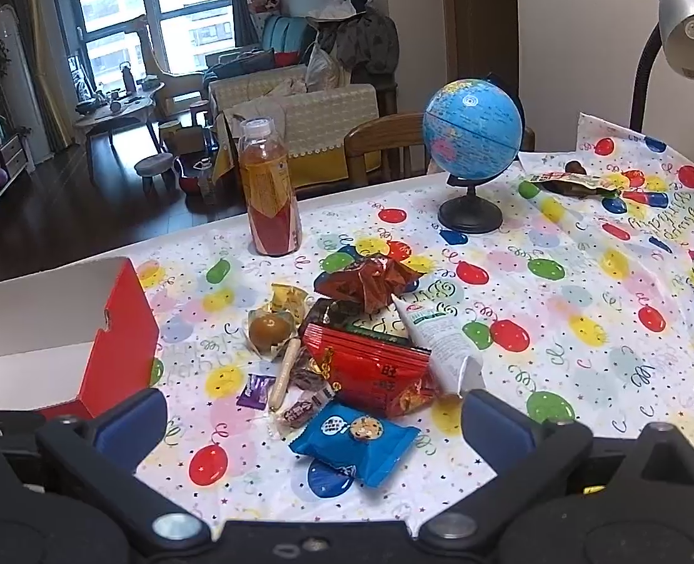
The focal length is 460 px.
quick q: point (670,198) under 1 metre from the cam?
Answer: yes
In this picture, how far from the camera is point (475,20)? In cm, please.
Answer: 209.6 centimetres
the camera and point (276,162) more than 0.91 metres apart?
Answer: no
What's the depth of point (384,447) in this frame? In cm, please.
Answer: 35.2 centimetres
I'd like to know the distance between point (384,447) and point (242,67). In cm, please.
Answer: 297.1 centimetres
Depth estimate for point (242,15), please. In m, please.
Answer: 4.284 metres
